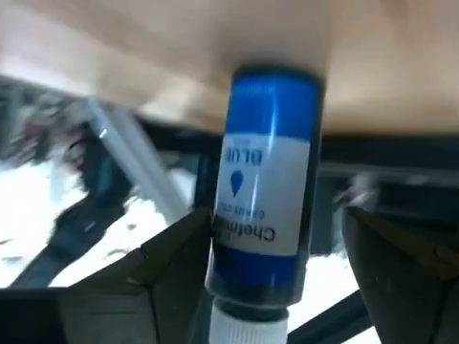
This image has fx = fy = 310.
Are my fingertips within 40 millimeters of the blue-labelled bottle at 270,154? yes
